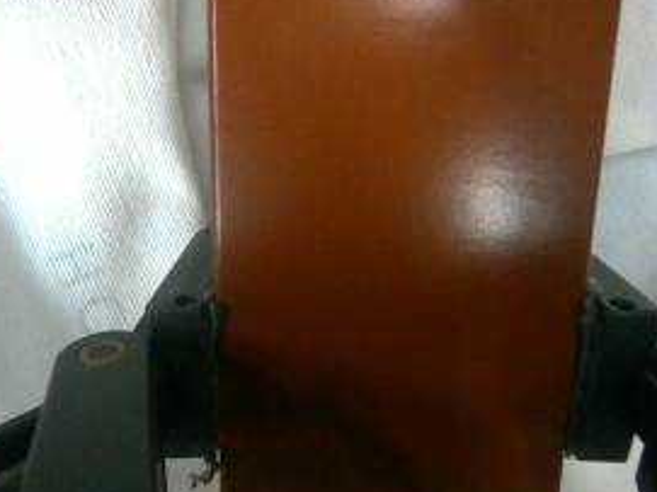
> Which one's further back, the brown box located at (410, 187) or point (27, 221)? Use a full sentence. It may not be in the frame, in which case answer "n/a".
For the brown box located at (410, 187) versus point (27, 221), the deeper object is point (27, 221).
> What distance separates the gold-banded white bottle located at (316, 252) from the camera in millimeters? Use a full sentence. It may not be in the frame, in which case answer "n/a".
n/a
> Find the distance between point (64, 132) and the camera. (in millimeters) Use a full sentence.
By my estimate, point (64, 132) is 101 mm from the camera.
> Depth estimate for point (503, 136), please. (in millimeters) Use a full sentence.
From where the picture was taken, point (503, 136) is about 74 mm away.
